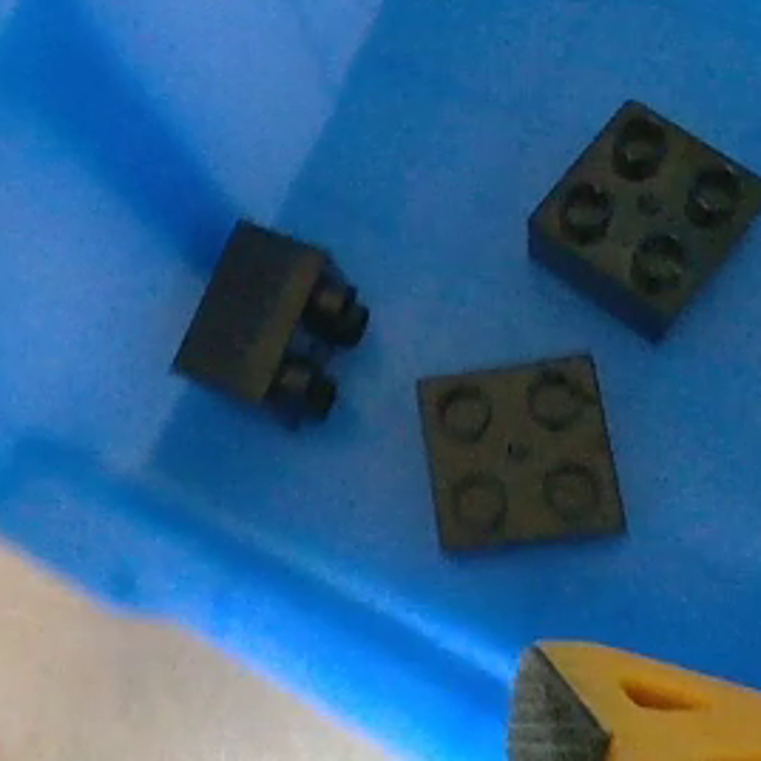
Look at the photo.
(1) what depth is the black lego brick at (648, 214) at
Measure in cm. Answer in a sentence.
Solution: The estimated depth of the black lego brick at (648, 214) from the camera is 20.4cm.
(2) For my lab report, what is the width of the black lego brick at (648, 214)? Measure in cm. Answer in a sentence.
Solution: A grasp on the black lego brick at (648, 214) requires a jaw opening of about 3.2cm.
